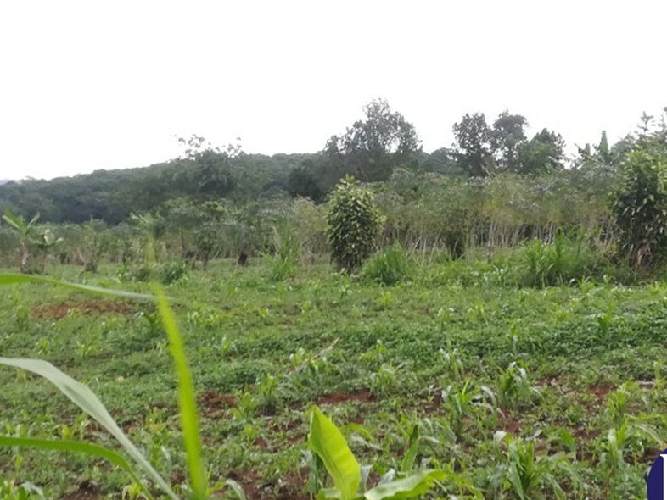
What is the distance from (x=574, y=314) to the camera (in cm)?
500

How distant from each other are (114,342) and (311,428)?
4085mm

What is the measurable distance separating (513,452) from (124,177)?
131 ft

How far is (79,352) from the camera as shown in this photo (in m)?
5.56

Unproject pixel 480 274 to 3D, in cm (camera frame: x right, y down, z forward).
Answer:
(171, 28, 855)

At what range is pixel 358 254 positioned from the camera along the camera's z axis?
37.1 ft

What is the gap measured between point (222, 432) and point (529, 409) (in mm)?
1422

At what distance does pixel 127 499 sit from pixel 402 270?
22.1 ft

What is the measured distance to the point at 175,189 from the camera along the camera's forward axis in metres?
25.9

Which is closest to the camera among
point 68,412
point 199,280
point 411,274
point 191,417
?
point 191,417

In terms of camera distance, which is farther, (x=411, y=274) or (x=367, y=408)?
(x=411, y=274)

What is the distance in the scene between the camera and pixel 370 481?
246cm

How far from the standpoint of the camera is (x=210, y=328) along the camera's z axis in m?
6.15

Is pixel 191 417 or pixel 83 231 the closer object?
pixel 191 417

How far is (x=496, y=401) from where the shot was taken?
339 cm

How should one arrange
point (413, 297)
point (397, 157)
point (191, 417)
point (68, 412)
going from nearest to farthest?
point (191, 417) < point (68, 412) < point (413, 297) < point (397, 157)

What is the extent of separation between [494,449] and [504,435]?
90 mm

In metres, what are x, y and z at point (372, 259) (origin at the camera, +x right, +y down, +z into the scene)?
(0.51, 0.13, 9.66)

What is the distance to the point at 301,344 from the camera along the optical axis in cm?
515

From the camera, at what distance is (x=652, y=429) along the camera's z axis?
282cm

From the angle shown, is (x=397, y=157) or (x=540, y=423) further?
(x=397, y=157)

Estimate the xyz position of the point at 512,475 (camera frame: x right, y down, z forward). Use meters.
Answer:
(0.58, 0.73, 2.36)

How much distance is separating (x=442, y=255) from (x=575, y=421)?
10.5 m
